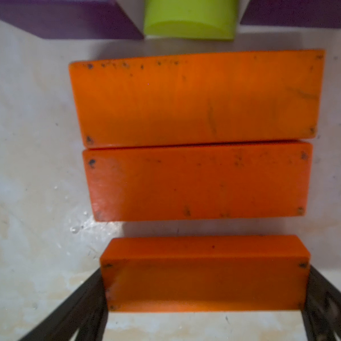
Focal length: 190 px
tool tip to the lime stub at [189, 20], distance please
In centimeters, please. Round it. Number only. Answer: 10
